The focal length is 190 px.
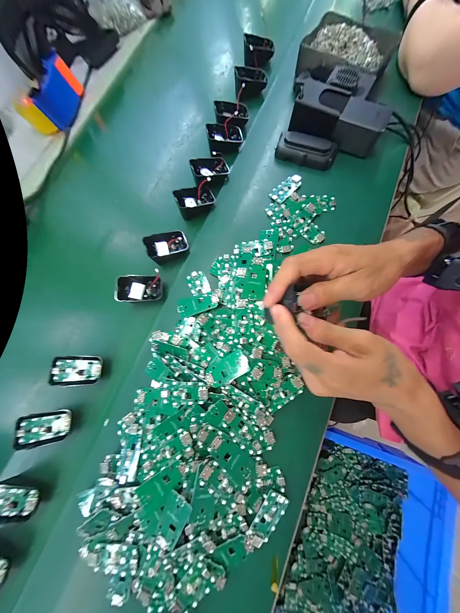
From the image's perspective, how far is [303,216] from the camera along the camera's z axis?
33.8 cm

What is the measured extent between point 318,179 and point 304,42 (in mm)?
285

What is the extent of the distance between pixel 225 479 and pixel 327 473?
0.47 metres

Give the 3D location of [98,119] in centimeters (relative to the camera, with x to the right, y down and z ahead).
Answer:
(-37.0, -52.7, 54.6)

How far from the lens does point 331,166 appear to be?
1.192ft

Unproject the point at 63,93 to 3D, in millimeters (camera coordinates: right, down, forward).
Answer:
(-384, -493, 449)

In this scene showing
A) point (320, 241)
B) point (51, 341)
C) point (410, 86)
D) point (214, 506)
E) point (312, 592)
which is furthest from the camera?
point (51, 341)

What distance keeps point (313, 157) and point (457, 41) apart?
30.0 cm

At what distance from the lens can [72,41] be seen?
0.56 metres

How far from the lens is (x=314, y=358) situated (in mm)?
147

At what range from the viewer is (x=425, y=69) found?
36.6 centimetres

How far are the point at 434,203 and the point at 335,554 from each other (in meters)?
1.01

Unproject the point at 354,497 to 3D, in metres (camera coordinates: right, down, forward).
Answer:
(0.330, 0.507, 0.514)

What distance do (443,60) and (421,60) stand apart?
0.03m

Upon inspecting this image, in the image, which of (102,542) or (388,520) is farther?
(388,520)

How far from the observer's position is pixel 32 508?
27.3 cm

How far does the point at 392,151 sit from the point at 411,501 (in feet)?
2.68

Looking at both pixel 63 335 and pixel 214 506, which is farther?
pixel 63 335

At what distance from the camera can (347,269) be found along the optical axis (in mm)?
179

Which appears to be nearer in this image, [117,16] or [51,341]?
[117,16]

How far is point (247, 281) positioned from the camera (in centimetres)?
29.5

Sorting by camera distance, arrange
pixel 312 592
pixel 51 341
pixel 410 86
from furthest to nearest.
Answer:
pixel 51 341 → pixel 312 592 → pixel 410 86

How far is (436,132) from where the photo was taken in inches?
19.03
